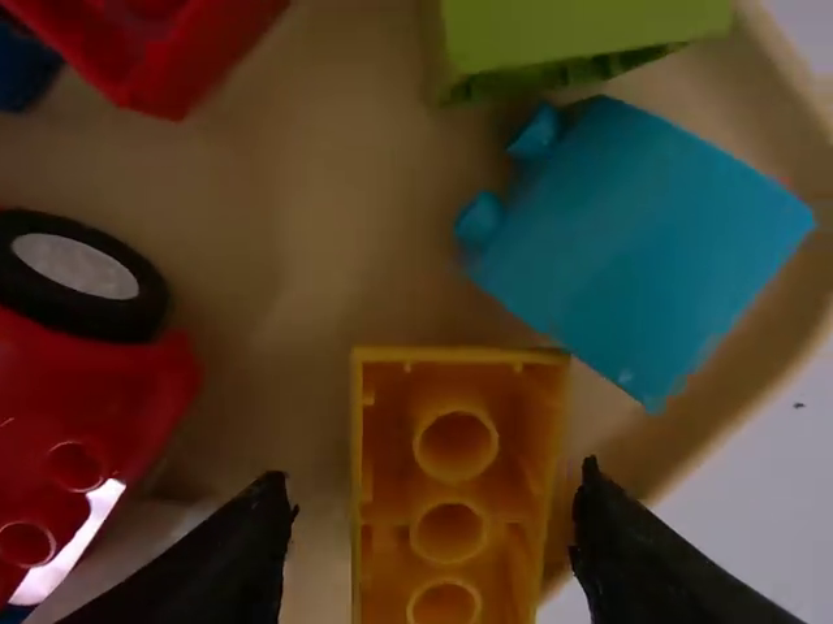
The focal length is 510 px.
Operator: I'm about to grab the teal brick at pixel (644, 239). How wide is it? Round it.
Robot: about 0.04 metres
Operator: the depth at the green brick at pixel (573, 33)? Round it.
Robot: about 0.06 metres
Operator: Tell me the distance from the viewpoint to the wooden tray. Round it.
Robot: about 0.09 metres
